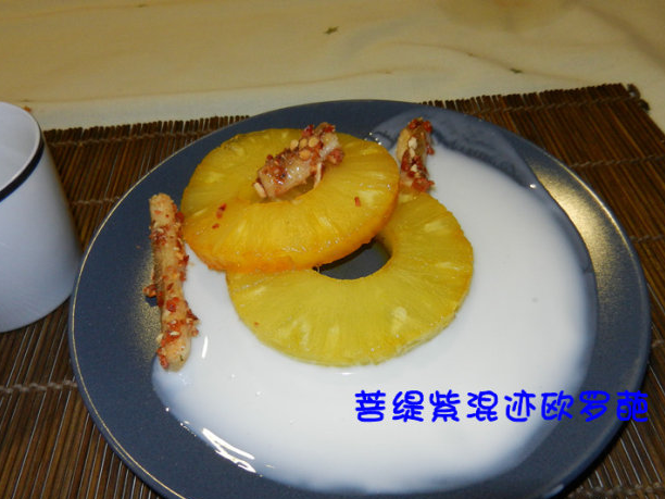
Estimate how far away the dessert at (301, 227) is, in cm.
22.1
